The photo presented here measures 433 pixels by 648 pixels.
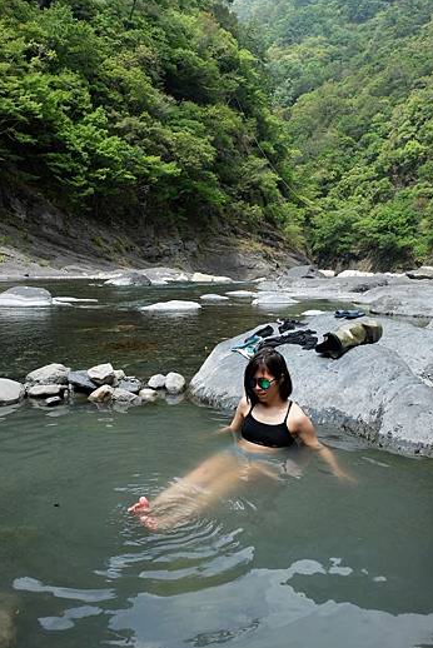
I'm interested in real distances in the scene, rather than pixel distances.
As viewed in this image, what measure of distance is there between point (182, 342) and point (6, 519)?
6.16 meters

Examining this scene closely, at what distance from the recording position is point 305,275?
29.4 metres

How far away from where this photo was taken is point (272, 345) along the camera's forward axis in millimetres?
6448

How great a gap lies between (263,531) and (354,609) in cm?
80

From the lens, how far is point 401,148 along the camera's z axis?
57815 millimetres

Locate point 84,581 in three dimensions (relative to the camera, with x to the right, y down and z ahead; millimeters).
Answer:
(-604, 1177, 2544)

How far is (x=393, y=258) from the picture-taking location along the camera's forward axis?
50.9 m

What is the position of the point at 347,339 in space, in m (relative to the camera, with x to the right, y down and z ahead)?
(1.42, 0.17, 5.91)

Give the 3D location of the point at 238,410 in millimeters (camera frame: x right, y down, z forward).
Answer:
(181, 715, 4515)

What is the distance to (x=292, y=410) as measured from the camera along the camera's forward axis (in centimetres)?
425

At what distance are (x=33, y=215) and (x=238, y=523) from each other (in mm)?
25504

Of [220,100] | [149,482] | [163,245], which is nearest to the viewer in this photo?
[149,482]

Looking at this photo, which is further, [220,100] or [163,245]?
[220,100]

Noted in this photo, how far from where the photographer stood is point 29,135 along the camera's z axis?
25.0m

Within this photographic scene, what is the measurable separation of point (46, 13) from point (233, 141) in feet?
51.3

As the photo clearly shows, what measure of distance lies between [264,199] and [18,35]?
20.8 meters

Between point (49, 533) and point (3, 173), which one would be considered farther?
point (3, 173)

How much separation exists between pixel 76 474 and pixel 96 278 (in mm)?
19426

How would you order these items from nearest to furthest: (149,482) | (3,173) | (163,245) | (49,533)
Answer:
(49,533) < (149,482) < (3,173) < (163,245)

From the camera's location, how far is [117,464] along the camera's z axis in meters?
4.14

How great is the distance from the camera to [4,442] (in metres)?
4.56

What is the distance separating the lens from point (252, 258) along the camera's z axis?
114ft

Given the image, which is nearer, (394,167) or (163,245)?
(163,245)
